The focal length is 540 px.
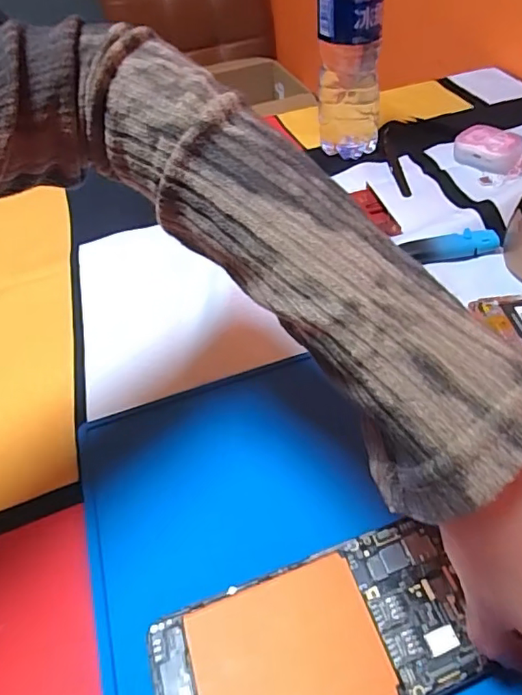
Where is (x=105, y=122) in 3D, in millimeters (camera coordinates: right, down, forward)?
(-66, -96, 227)

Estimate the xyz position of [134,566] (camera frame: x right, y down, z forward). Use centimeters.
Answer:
(-6.3, 10.9, 29.6)

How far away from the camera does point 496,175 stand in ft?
1.70

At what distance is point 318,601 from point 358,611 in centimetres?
1.9

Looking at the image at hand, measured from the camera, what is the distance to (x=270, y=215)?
0.19 meters

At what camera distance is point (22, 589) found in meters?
0.30

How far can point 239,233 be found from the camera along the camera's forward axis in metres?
0.20

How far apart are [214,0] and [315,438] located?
138.3 centimetres

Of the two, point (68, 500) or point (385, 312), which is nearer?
point (385, 312)

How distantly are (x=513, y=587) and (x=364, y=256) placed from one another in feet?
0.39

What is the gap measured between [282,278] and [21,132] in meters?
0.12

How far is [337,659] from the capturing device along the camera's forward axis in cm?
24.8

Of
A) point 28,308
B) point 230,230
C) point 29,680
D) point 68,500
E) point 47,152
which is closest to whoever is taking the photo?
point 230,230

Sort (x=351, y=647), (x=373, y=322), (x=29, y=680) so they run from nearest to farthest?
(x=373, y=322) < (x=351, y=647) < (x=29, y=680)

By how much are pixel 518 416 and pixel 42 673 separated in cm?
25.0

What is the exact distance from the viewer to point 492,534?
0.569ft

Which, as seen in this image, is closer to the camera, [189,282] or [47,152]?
[47,152]

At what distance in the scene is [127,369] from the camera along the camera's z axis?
53.1cm

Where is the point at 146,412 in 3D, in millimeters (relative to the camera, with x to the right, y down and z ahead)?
(-72, 39, 362)

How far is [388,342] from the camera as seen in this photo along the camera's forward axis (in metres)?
0.17

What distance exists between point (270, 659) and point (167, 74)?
25.4 centimetres

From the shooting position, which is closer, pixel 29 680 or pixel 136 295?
pixel 29 680

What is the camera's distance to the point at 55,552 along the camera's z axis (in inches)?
12.28
